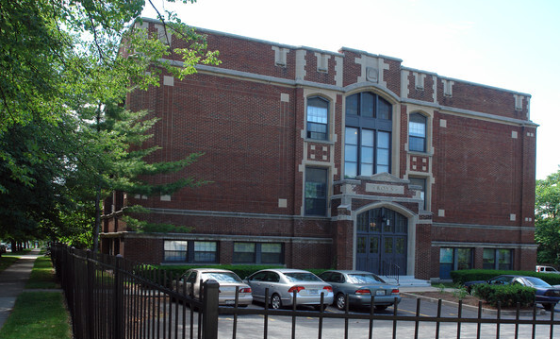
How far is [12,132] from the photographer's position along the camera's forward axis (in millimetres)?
16547

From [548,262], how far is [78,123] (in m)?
49.5

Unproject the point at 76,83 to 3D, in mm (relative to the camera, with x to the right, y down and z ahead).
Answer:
(-4640, -1959, 12575)

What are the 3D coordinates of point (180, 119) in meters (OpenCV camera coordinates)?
(-4.84, -2.43, 26.75)

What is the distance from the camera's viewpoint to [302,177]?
2910 cm

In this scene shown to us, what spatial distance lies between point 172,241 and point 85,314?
17.8 meters

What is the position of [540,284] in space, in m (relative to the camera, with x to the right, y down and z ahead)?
(10.90, 4.81, 22.80)

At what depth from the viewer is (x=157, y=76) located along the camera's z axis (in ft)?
46.4

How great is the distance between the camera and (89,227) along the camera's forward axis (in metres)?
32.3

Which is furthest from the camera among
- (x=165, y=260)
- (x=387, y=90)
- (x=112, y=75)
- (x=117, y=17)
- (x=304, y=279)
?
(x=387, y=90)

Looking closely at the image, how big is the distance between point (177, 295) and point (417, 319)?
175cm

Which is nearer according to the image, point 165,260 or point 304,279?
point 304,279

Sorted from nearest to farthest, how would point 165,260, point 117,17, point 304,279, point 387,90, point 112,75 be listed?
point 117,17
point 112,75
point 304,279
point 165,260
point 387,90

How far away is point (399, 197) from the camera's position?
29.7 metres

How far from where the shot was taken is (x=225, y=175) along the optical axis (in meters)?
27.5

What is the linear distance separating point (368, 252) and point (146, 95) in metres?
13.9

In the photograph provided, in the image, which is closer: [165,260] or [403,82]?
[165,260]

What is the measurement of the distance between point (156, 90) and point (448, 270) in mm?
20310

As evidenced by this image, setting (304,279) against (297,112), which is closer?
(304,279)

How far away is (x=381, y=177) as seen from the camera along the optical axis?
29.5 meters

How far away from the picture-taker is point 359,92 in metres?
31.1

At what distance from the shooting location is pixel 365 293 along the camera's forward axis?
1852 cm

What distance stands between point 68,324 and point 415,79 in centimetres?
2510
